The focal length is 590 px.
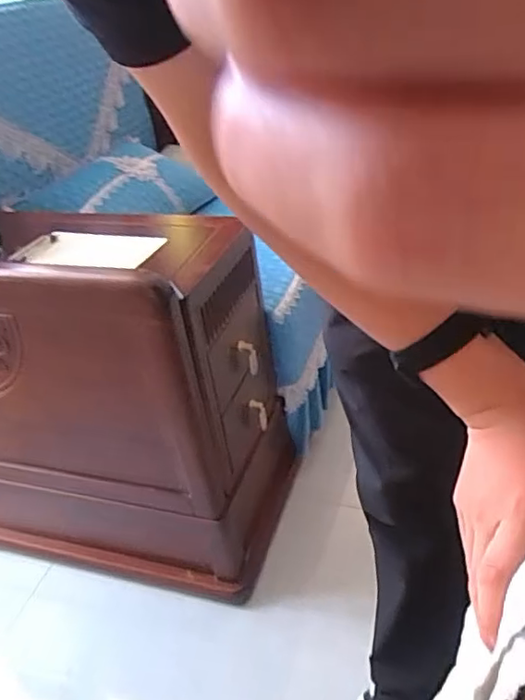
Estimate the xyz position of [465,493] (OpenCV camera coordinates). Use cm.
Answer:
(14.3, 10.1, 40.8)

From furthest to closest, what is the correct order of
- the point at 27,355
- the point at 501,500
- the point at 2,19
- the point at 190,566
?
the point at 2,19, the point at 190,566, the point at 27,355, the point at 501,500

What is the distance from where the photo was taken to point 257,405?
3.574 feet

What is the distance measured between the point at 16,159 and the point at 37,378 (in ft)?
1.965

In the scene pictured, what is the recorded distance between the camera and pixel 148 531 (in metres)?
1.230

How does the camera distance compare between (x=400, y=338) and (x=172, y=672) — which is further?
(x=172, y=672)

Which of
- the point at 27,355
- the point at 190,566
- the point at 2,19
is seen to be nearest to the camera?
the point at 27,355

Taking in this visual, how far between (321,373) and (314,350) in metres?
0.069

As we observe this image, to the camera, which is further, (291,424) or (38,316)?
(291,424)

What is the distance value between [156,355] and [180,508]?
0.346 m

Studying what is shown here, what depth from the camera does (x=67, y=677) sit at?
1213 millimetres

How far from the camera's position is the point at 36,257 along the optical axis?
3.176 ft

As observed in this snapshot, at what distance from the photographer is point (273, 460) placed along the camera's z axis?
1.222 metres

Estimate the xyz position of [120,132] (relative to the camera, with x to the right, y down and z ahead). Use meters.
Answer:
(-0.373, -0.574, 1.574)

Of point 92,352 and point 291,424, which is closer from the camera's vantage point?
point 92,352

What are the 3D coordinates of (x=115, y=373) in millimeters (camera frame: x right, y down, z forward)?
(-246, 40, 1003)

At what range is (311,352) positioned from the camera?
1.256 metres

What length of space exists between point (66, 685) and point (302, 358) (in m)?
0.826

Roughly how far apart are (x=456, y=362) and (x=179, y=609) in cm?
103.0

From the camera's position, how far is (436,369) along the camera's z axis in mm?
398

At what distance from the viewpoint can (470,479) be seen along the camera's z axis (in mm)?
407

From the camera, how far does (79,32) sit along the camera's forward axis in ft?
4.853

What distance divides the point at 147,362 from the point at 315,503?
668 millimetres
